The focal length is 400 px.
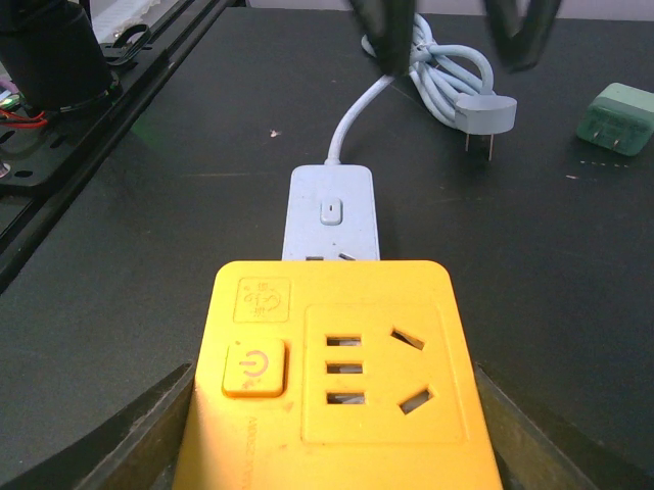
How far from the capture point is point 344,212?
0.193 m

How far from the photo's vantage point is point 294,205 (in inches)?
7.76

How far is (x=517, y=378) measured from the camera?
167 millimetres

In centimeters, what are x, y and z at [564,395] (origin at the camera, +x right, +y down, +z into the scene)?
(9.9, 6.1, 16.2)

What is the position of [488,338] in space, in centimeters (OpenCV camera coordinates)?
(7.5, 4.2, 17.9)

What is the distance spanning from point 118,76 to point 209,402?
0.335 metres

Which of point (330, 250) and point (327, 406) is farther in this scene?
point (330, 250)

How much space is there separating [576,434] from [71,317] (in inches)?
8.12

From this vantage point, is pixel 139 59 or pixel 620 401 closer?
pixel 620 401

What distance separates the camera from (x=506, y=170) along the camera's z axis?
25.7 centimetres

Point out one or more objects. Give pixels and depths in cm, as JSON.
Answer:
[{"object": "yellow adapter plug", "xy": [337, 378], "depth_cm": 8.0}]

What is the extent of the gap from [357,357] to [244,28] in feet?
1.426

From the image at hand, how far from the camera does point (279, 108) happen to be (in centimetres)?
31.2

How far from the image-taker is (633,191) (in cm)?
24.2

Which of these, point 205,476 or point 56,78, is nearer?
point 205,476

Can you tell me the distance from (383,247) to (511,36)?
0.111m

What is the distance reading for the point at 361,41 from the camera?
0.393m

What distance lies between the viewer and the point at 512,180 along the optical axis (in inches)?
9.87
